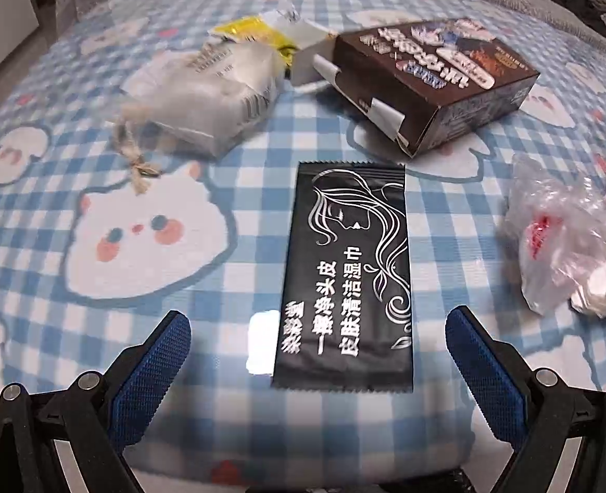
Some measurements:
Which lies at the greater depth: the yellow wrapper located at 253,34 or the spot at pixel 381,319? Answer in a sentence. Answer: It's the yellow wrapper located at 253,34.
Range to the brown box located at 434,78? Answer in a sentence. Answer: It's roughly 153 millimeters from the lens.
How far away from the viewer does the spot at pixel 324,302 sit? Tell me briefly. Answer: Close to 140 millimeters.
Is the spot at pixel 444,419 in front of the spot at pixel 364,217, as seen from the camera? Reply YES or NO. Answer: YES
